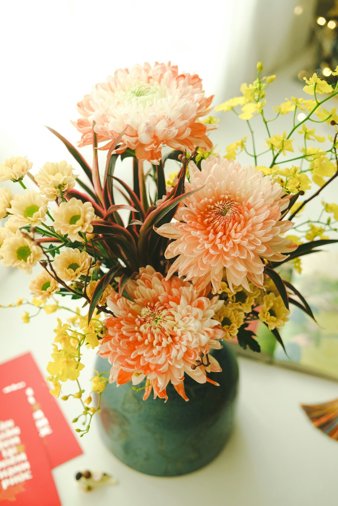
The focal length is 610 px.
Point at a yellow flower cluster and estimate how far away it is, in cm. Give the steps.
Location: (64, 358)
Opposite edges: (57, 396), (66, 324)
Apparent size = sqrt((66 - 57)^2 + (396 - 324)^2) = 73 px
Physical size: about 7.1 cm
Distance = focal length * physical size / apparent size = 610 * 7.1 / 73 = 59.3 cm
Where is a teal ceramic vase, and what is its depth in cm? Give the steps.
Location: (170, 422)
Opposite edges: (105, 441), (235, 401)
Apparent size = sqrt((235 - 105)^2 + (441 - 401)^2) = 136 px
Physical size: about 17.1 cm
Distance = focal length * physical size / apparent size = 610 * 17.1 / 136 = 76.7 cm
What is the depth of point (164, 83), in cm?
63.7
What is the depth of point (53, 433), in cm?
89.4
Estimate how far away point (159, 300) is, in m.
0.618
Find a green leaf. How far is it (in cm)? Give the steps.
Location: (158, 217)
Opposite edges: (137, 247), (201, 186)
Apparent size = sqrt((201 - 137)^2 + (247 - 186)^2) = 88 px
Physical size: about 8.6 cm
Distance = focal length * physical size / apparent size = 610 * 8.6 / 88 = 59.6 cm
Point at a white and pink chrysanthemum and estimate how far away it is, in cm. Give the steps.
Location: (147, 111)
Opposite edges: (80, 112), (210, 109)
Apparent size = sqrt((210 - 80)^2 + (112 - 109)^2) = 130 px
Physical size: about 13.0 cm
Distance = focal length * physical size / apparent size = 610 * 13.0 / 130 = 61.0 cm
